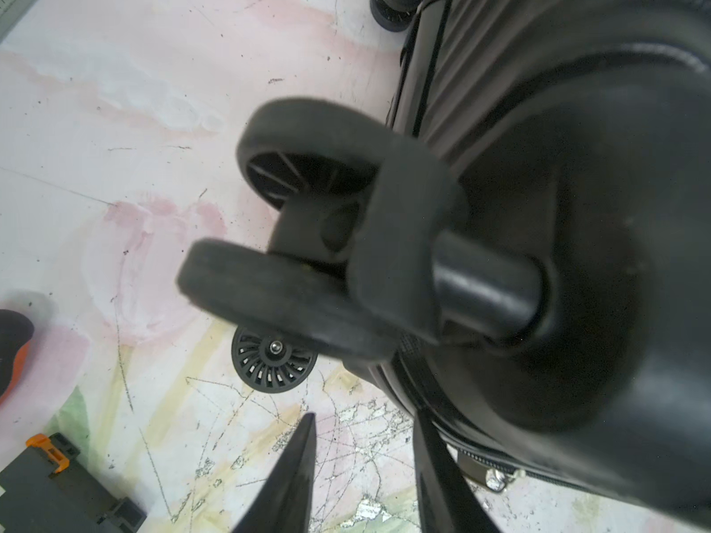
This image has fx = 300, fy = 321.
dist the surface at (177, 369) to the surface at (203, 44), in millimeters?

251 mm.

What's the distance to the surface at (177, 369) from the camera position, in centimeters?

20.7 cm.

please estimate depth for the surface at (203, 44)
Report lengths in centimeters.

26.0 cm.

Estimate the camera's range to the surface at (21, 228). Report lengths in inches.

7.9 in.

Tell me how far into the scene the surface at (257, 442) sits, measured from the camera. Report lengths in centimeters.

21.0 cm.

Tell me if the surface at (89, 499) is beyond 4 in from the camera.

Yes.

